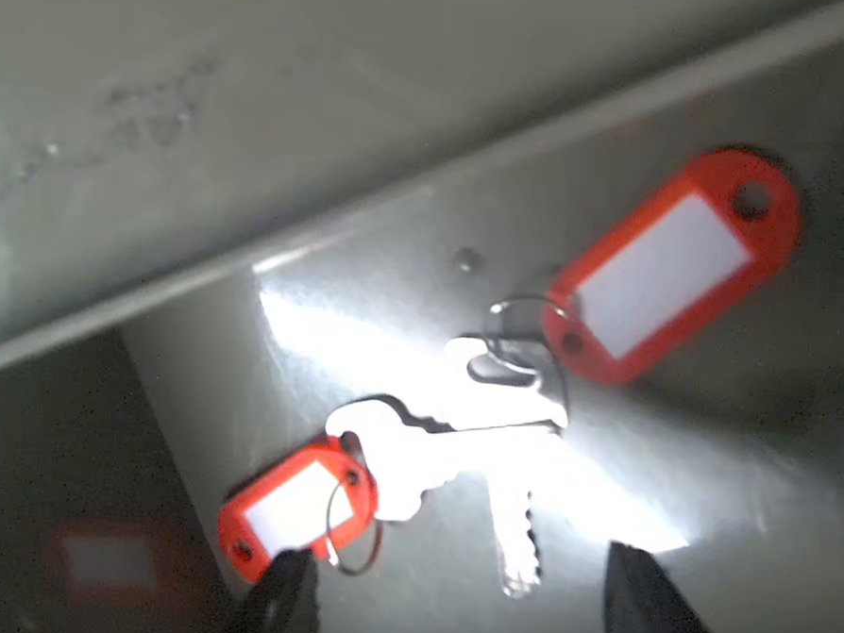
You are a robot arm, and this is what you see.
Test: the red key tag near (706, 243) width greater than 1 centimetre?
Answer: yes
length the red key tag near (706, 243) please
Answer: 4.8 centimetres
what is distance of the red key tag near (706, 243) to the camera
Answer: 10.9 centimetres
